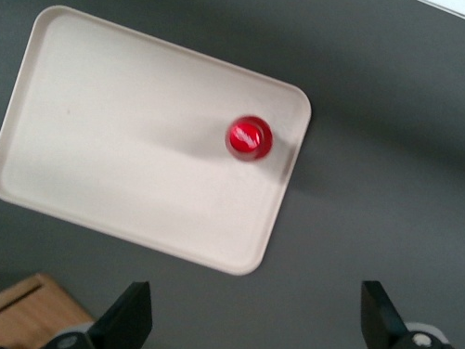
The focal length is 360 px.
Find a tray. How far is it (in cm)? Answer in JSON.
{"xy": [113, 128], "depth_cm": 48.2}
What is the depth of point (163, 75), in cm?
48.1
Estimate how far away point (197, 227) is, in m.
0.492
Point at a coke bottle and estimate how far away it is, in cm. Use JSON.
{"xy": [249, 137], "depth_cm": 36.3}
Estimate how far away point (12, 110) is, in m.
0.474
